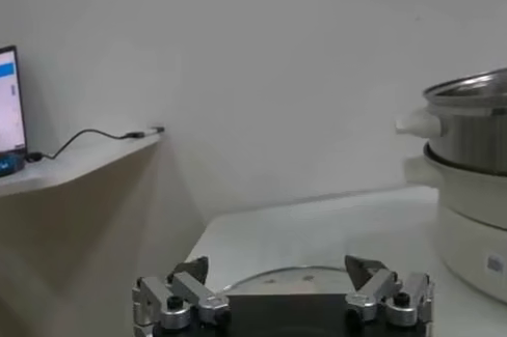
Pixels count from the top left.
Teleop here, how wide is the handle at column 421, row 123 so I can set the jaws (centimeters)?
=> Around 4.6 centimeters, I'd say.
